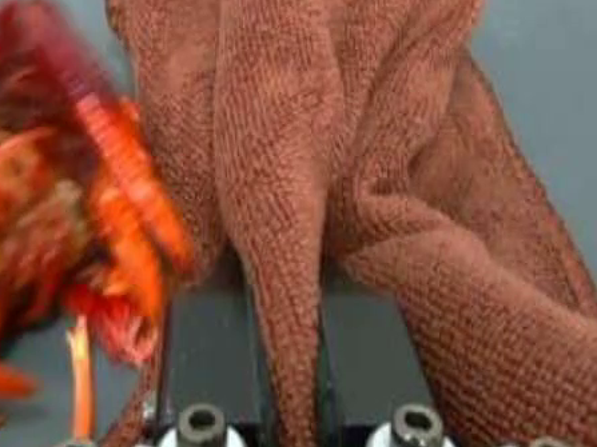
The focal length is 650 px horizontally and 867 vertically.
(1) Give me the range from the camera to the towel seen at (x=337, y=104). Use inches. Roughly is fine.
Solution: The camera is 5 in from the towel seen at (x=337, y=104).
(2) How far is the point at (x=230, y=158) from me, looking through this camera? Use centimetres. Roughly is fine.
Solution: Somewhere near 13 cm.
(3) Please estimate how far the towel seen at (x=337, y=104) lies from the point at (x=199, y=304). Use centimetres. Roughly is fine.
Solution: About 5 cm, straight-line.
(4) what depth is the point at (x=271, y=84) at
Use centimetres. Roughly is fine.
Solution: It's roughly 13 cm from the lens.
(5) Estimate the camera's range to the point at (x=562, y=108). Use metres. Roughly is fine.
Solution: About 0.19 m from the camera.
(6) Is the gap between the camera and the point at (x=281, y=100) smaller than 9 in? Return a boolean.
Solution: true
